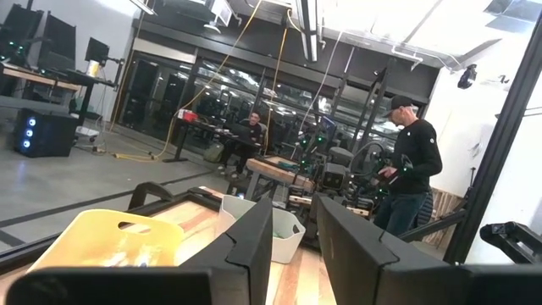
From where the picture was taken, the spot at pixel (136,33) is about 4.80 m away.
From where the picture was taken, the spot at pixel (74,180) is about 2.86 m away.
The spot at pixel (374,274) appears at a camera distance of 0.06 m.
The depth of the spot at pixel (454,221) is 0.68 m.
The distance between the lens and the spot at pixel (356,63) is 4.07 m.
Seen from the camera, the spot at pixel (454,78) lies at a depth of 3.63 m.
The z-distance from the camera to the spot at pixel (205,79) is 4.60 m.
The spot at pixel (74,180) lies at a distance from the spot at pixel (136,33) of about 3.12 m.
